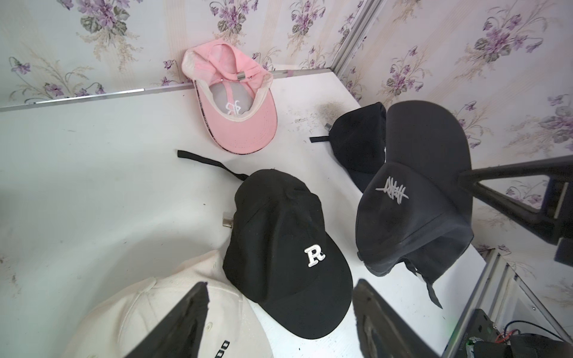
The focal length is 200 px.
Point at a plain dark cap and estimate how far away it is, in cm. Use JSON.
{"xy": [305, 296], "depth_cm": 32.2}
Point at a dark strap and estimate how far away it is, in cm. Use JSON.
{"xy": [183, 154], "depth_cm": 38.0}
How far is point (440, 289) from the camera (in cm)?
44.8
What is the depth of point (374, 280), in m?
0.402
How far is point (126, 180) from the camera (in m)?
0.335
